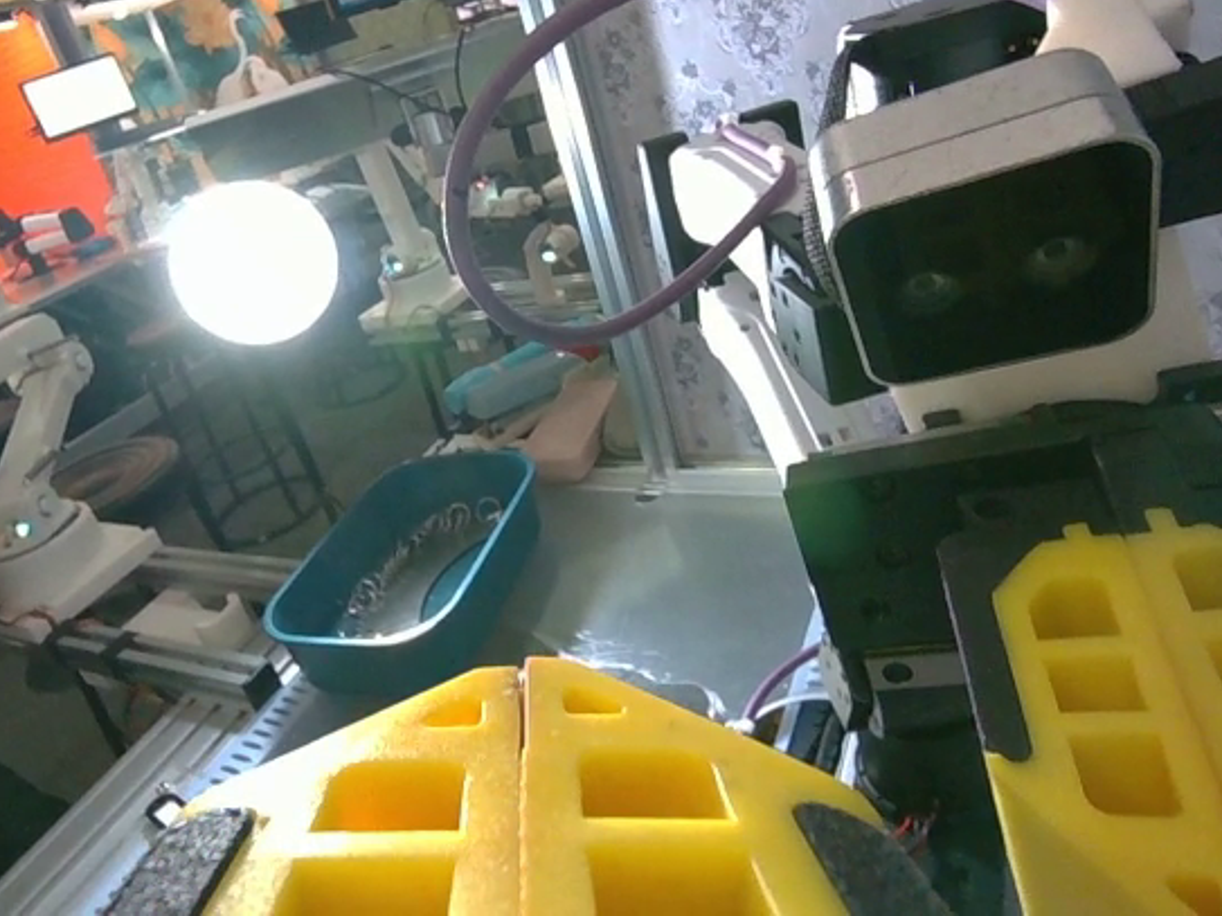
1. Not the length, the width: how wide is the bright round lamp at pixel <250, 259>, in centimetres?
My estimate is 13.8 centimetres.
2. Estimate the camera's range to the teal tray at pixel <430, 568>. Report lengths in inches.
Approximately 29.6 inches.
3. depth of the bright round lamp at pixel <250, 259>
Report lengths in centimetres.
The depth is 71.3 centimetres.
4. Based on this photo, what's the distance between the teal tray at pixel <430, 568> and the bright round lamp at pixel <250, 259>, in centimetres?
My estimate is 29.8 centimetres.
